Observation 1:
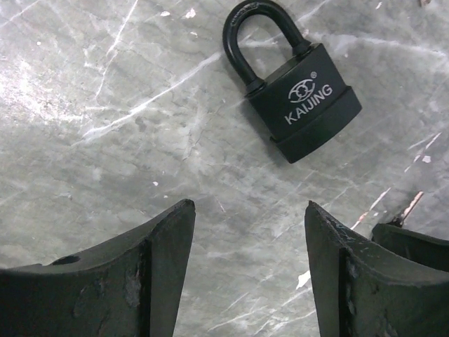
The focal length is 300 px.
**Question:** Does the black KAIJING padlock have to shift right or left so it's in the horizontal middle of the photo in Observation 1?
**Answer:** Left

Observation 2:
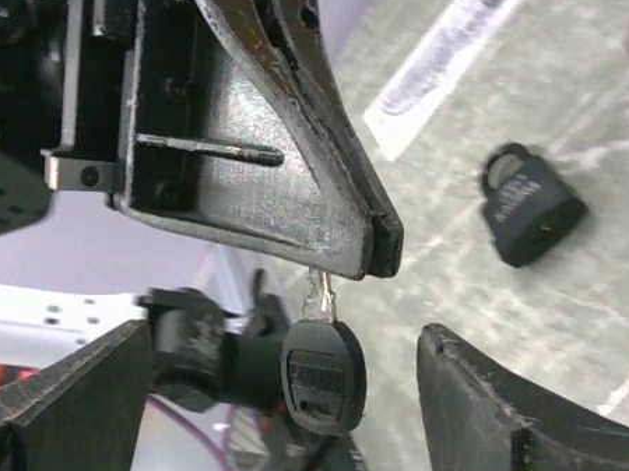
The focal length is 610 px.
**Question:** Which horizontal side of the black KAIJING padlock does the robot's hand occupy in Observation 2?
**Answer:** Left

